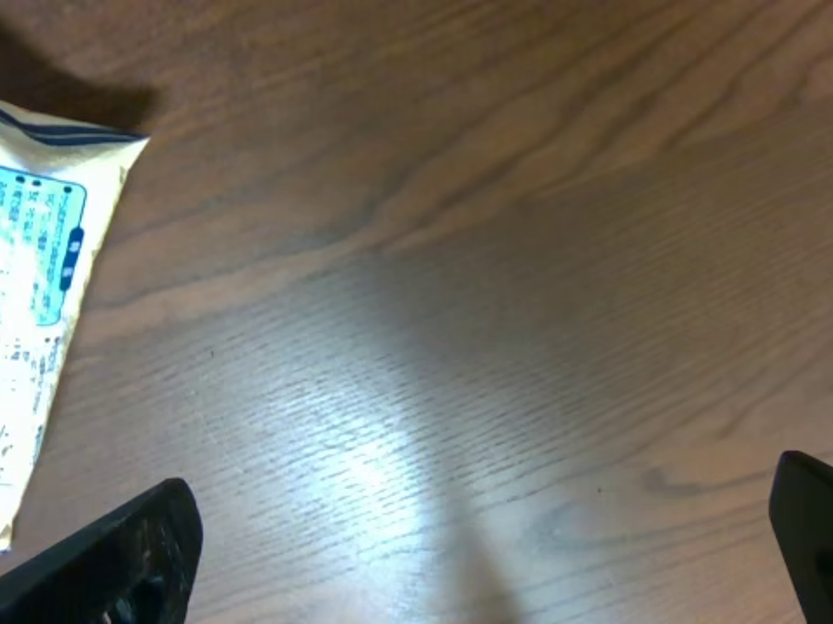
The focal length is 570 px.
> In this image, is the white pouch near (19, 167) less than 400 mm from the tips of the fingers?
yes
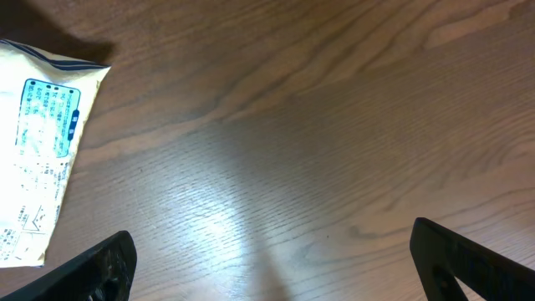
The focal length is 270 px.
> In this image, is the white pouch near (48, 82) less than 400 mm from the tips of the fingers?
yes
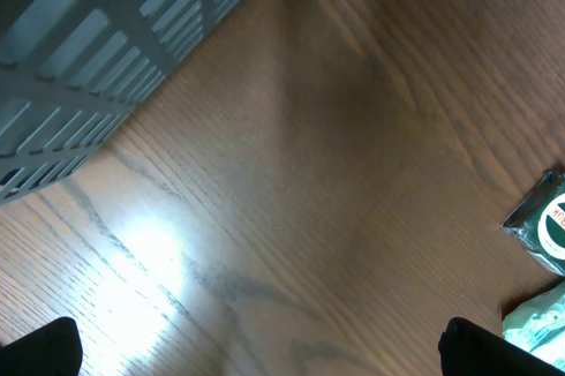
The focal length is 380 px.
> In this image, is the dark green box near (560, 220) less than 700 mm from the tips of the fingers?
yes
